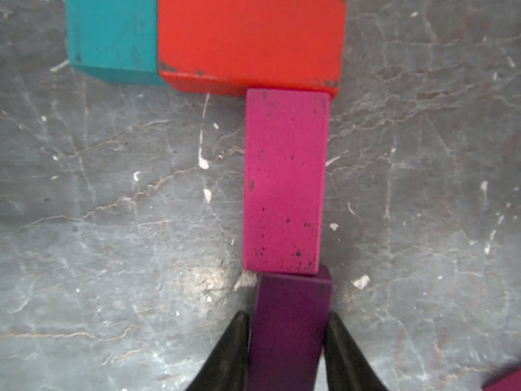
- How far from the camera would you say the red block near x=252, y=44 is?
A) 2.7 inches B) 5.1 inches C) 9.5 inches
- A
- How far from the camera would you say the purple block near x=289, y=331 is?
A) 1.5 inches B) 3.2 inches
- B
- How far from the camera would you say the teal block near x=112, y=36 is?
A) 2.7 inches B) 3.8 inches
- A
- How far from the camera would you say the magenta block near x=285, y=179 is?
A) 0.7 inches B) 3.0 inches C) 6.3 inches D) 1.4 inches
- B
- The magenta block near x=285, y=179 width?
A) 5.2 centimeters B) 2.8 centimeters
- B
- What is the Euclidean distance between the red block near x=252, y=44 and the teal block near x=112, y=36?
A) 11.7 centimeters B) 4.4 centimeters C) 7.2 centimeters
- B
